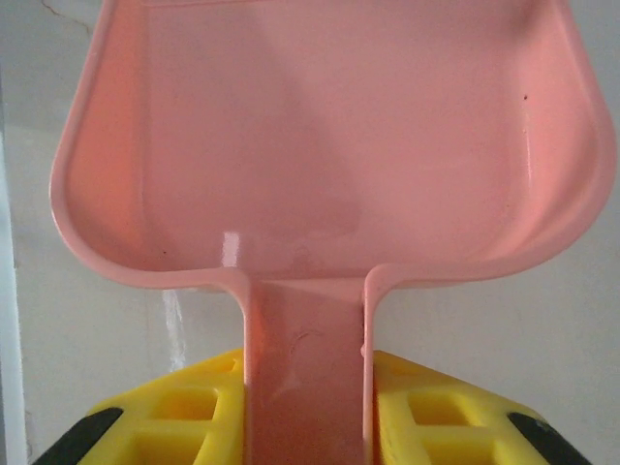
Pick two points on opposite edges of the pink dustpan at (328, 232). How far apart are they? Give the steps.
Real size ≈ 11.2 cm
Opposite edges: (61, 232), (581, 232)
Size in the image = 581 - 61 = 520 px
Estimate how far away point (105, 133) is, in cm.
11.2
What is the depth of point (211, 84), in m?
0.128
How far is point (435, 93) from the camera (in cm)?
11.8
